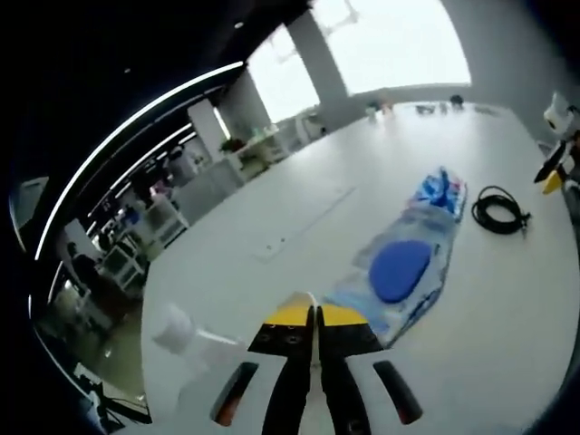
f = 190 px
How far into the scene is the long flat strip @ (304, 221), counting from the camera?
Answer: approx. 44.9 centimetres
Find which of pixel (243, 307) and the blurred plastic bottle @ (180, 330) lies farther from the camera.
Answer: pixel (243, 307)
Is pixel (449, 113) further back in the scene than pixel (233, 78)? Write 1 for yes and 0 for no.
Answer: 0
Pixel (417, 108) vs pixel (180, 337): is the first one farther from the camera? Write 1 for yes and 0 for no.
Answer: 1
